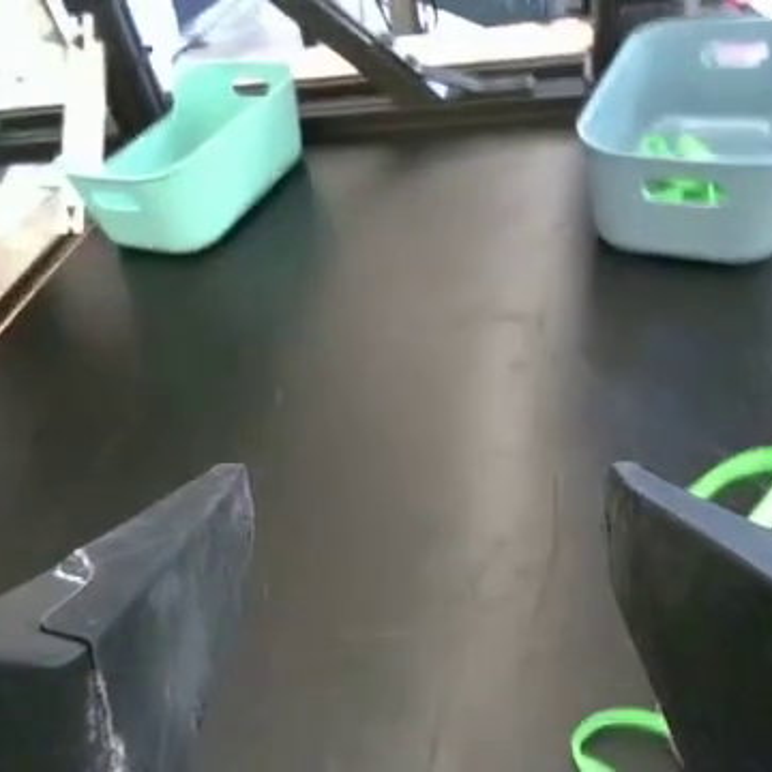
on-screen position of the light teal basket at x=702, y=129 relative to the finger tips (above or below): Above
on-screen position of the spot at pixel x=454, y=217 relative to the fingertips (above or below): Above
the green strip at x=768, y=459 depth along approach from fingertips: 12.9cm
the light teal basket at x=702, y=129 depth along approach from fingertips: 34.2cm
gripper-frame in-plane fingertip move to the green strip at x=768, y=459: Right: 13.0cm, down: 5.7cm
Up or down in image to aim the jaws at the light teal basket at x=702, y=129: Up
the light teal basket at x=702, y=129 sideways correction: Right: 18.1cm
